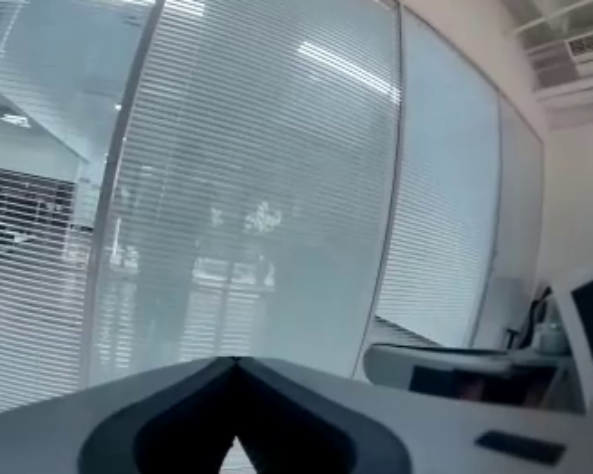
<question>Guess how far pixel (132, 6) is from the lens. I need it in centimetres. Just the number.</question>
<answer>67</answer>
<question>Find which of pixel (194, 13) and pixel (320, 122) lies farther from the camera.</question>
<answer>pixel (320, 122)</answer>
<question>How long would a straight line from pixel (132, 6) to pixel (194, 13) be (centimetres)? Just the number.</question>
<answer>23</answer>
